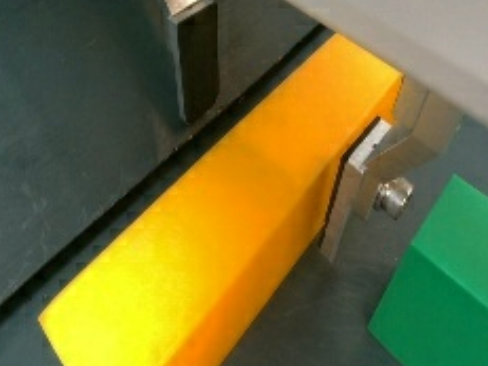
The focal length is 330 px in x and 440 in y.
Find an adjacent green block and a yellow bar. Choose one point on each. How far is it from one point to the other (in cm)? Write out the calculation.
Adjacent green block: pixel (446, 314), depth ≈ 9.7 cm
Yellow bar: pixel (146, 324), depth ≈ 9.5 cm
Offset across the image ≈ 8.8 cm
Depth offset = 9.7 - 9.5 = 0.2 cm
Straight-line distance = sqrt(offset across the image^2 + depth offset^2) = sqrt(8.8^2 + 0.2^2) = 8.8 cm
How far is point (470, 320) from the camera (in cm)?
9.2
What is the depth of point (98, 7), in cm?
14.9
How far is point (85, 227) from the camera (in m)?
0.146
